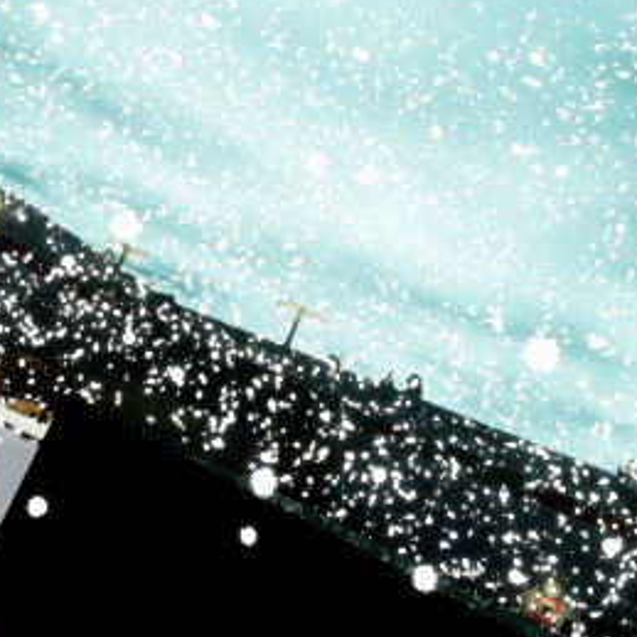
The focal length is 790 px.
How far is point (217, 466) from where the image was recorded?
29.6 ft

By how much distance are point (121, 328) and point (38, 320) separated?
9.73 m

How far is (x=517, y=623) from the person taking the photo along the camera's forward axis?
671 cm

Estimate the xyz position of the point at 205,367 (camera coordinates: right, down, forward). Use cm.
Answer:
(-760, 282, 5261)

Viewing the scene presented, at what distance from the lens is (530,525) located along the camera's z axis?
54936 mm

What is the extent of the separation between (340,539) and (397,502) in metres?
52.5

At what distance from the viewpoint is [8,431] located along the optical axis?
34444mm

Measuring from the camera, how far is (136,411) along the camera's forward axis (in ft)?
158

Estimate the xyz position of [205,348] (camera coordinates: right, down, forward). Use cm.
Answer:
(-770, 157, 5305)

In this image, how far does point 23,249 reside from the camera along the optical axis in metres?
50.1

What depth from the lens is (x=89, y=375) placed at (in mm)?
49776

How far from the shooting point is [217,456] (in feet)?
151

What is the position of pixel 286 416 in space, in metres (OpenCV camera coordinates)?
(-2.28, 5.91, 52.87)

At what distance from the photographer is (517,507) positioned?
183 feet

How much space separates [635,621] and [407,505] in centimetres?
1499
